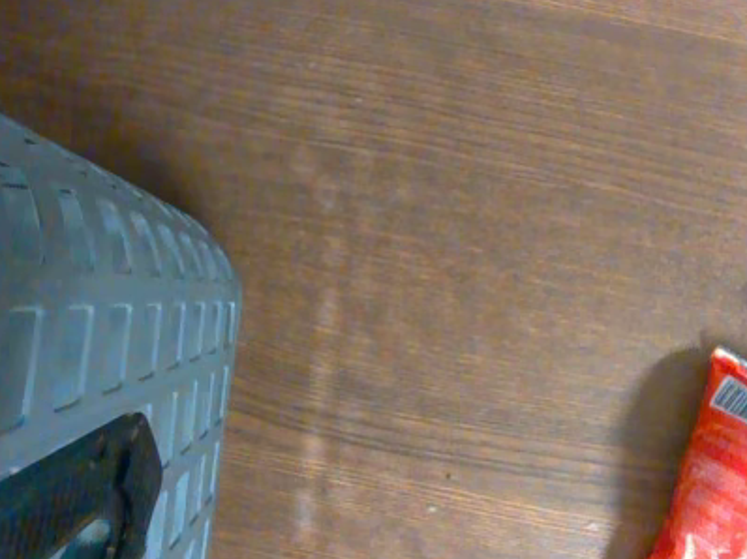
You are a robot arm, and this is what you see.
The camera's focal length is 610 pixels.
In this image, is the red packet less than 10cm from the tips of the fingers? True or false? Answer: False
